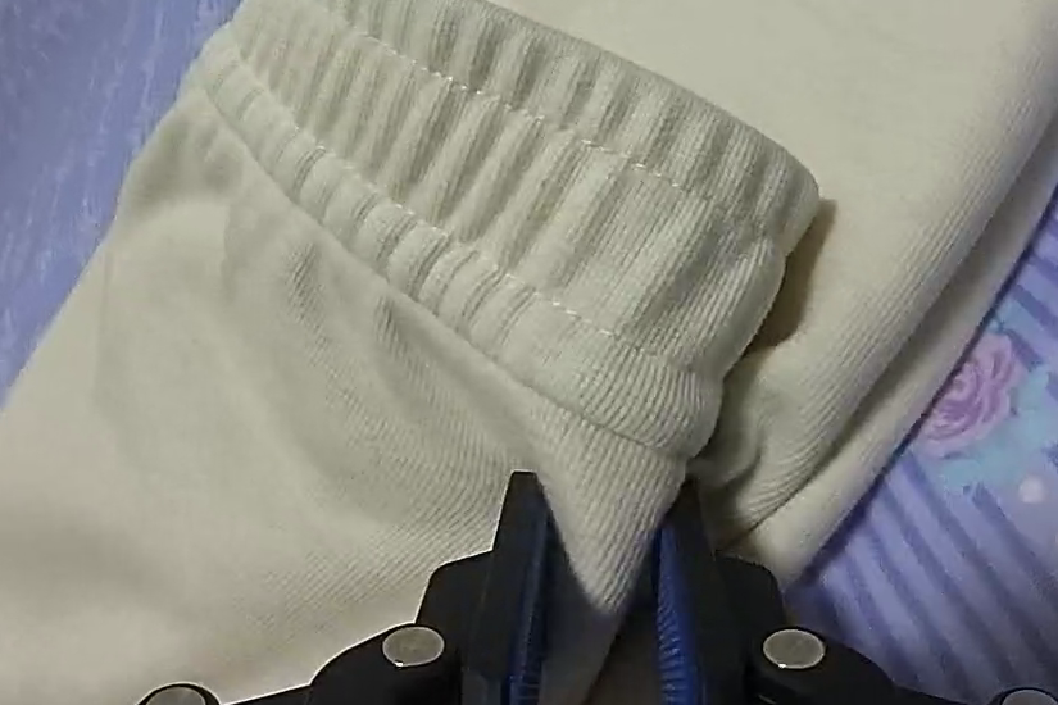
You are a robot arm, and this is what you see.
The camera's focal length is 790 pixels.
> What's the grasp width for the ribbed waistband?
4.7 cm
